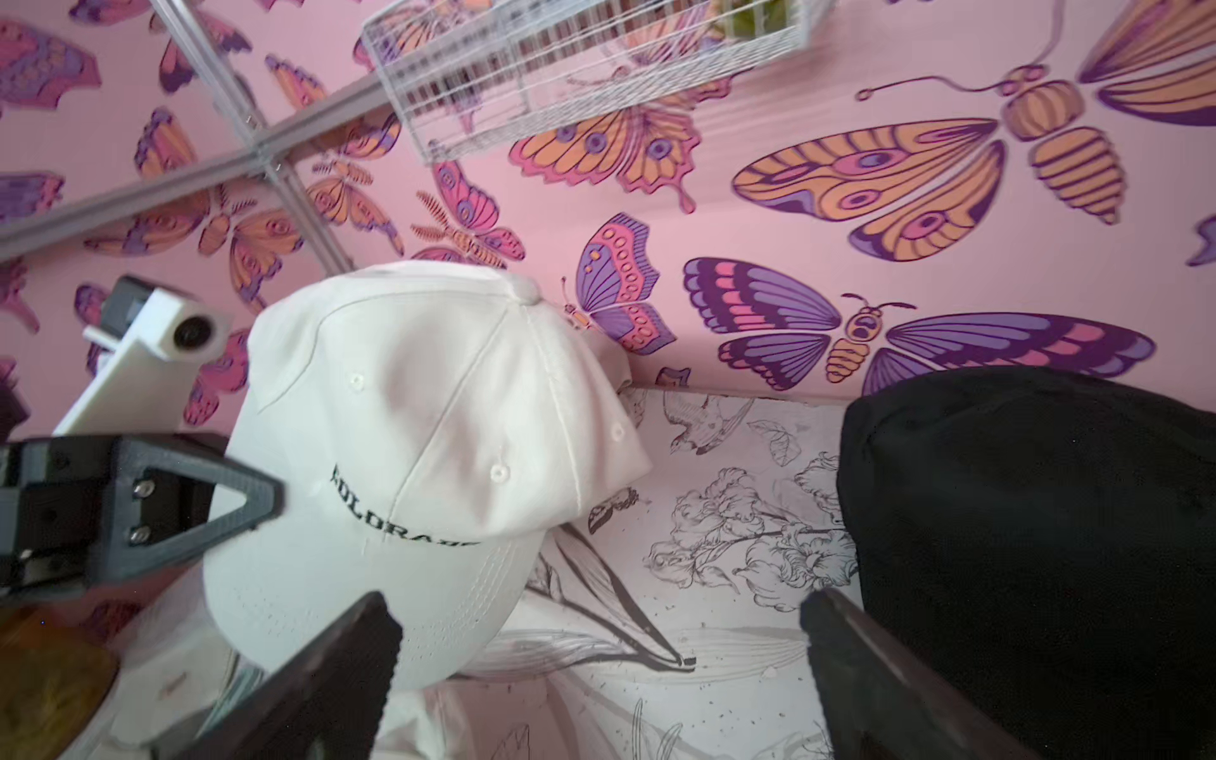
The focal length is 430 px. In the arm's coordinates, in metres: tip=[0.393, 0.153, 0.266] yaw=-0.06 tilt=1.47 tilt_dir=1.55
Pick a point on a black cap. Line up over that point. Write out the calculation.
Black cap: pixel (1020, 526)
Going straight down, the gripper lands: below the image
Offset right in the image ≈ 0.179 m
Offset up in the image ≈ 0.092 m
Image right, in the arm's axes = (cos(yaw), sin(yaw)) = (cos(-0.06), sin(-0.06)) = (0.998, -0.060)
Image up, in the arm's axes = (-sin(yaw), cos(yaw)) = (0.060, 0.998)
Move = offset right · image right + offset up · image up = 0.179 · (0.998, -0.060) + 0.092 · (0.060, 0.998) = (0.184, 0.081) m
Goal = tip + move = (0.393, 0.153) + (0.184, 0.081) = (0.577, 0.234) m
Length of the move = √(0.184² + 0.081²) = 0.201 m
Lined up before moving (within 0.02 m)? 0.201 ≥ 0.02, so no
